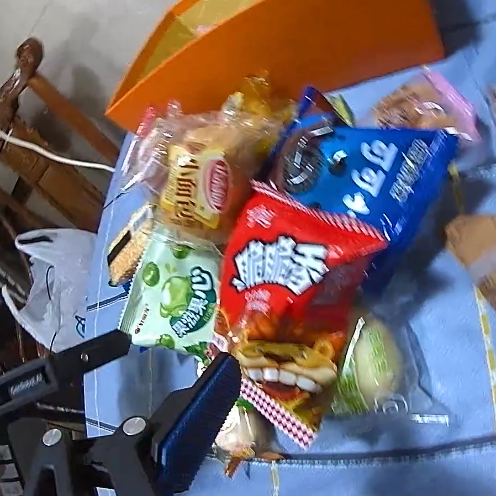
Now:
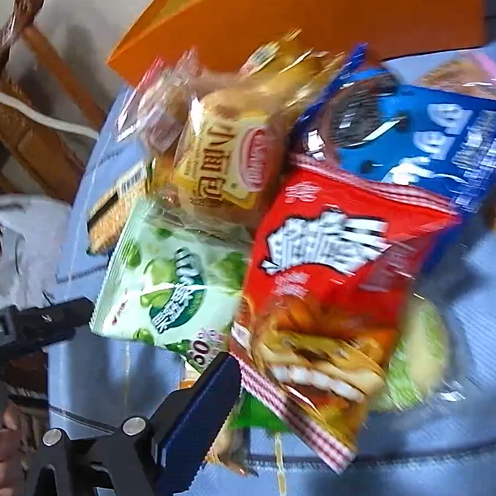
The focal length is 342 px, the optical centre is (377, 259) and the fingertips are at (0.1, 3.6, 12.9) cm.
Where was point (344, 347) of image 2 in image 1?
[305, 349]
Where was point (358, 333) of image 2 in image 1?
[315, 339]
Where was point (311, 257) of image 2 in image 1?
[271, 277]
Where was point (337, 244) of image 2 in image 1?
[290, 266]
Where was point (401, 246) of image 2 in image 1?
[342, 268]
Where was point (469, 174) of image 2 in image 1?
[401, 203]
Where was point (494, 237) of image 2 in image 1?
[446, 254]
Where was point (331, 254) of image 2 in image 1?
[286, 275]
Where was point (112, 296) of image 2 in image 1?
[134, 310]
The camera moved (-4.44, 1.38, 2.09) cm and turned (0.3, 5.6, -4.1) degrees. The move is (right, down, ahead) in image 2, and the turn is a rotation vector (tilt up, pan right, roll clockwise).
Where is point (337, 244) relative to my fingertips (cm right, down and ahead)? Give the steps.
In image 1: (290, 266)
Lens distortion: small
Without the rotation = (290, 266) rotated by (-0.3, -5.6, 4.1) degrees = (253, 260)
Shift in x = 253 − 337 = -84 px
Pixels from centre = 253 − 377 = -124 px
Depth = (focal length × move right − pixels from centre × move ahead) / shift = (342 × (-4.44) − (-124) × 2.09) / (-84) = (-1518.48 − (-259.16)) / (-84) = -1259.32 / (-84) = 15.0 cm
Right of the camera = (x − centre x) × depth / focal length = (337 − 377) × 15.0 / 342 = -1.8 cm
Down from the camera = (y − centre y) × depth / focal length = (244 − 259) × 15.0 / 342 = -0.7 cm
Offset = (right, down, depth) − fingertips = (-1.8, -0.7, 15.0) − (0.1, 3.6, 12.9) = (-1.9, -4.3, 2.1) cm
If I closed now, would that point be between the fingertips? no
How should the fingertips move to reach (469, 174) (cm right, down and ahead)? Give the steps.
In image 1: (401, 203)
Lens distortion: small
Without the rotation = (401, 203) rotated by (-0.3, -5.6, 4.1) degrees = (371, 206)
Shift in x = 371 − 469 = -98 px
Pixels from centre = 371 − 377 = -6 px
Depth = (focal length × move right − pixels from centre × move ahead) / shift = (342 × (-4.44) − (-6) × 2.09) / (-98) = (-1518.48 − (-12.54)) / (-98) = -1505.94 / (-98) = 15.4 cm
Right of the camera ≈ 4.4 cm
Down from the camera ≈ -4.0 cm
Offset = (right, down, depth) − fingertips = (4.4, -4.0, 15.4) − (0.1, 3.6, 12.9) = (4.3, -7.6, 2.5) cm
If I closed now, would that point be between the fingertips? no
